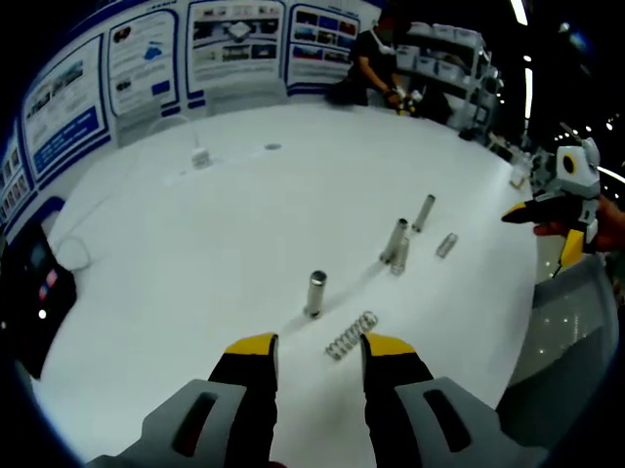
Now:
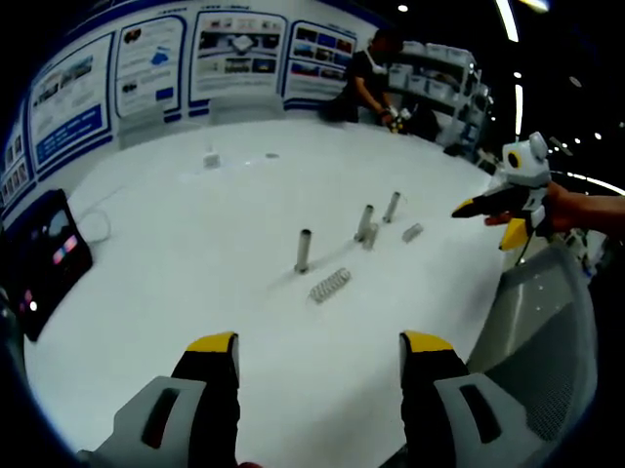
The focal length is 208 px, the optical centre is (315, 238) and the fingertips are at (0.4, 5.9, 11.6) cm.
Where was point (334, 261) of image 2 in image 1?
[355, 295]
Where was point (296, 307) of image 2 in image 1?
[310, 366]
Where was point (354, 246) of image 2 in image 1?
[380, 270]
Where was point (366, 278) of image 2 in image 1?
[397, 312]
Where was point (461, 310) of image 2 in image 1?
[500, 345]
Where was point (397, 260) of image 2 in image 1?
[433, 285]
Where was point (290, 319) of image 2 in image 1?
[302, 383]
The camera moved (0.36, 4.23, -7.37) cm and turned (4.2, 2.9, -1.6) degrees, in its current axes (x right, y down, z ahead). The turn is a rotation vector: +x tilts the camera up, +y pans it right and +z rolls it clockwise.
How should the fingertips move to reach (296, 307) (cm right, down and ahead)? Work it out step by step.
Same point in image 1: (310, 366)
Lens distortion: too large to triangulate
Depth ≈ 20.7 cm
Right of the camera ≈ -2.0 cm
Down from the camera ≈ 7.1 cm
From the fingertips = (right, down, depth) - fingertips = (-2.0, 7.1, 20.7) - (0.4, 5.9, 11.6) = (-2.4, 1.2, 9.1) cm
Is that point where the fingertips would close? no
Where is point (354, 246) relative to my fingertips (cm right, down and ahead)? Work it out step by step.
Same point in image 1: (380, 270)
Lens distortion: small
Without the rotation = (380, 270) rotated by (-4.2, -2.9, 1.6) degrees = (368, 287)
Parallax in y = 287 - 246 = 41 px
Pixels from centre = 287 - 238 = 49 px
Depth = (focal length · move down - pixels from centre · move ahead) / parallax = (208 · 4.23 - 49 · (-7.37)) / 41 = (879.84 - (-361.13)) / 41 = 1240.97 / 41 = 30.3 cm
Right of the camera = (x - centre x) · depth / focal length = (354 - 315) · 30.3 / 208 = 5.7 cm
Down from the camera = (y - centre y) · depth / focal length = (246 - 238) · 30.3 / 208 = 1.2 cm
From the fingertips = (right, down, depth) - fingertips = (5.7, 1.2, 30.3) - (0.4, 5.9, 11.6) = (5.3, -4.7, 18.7) cm
Is that point where the fingertips would close? no
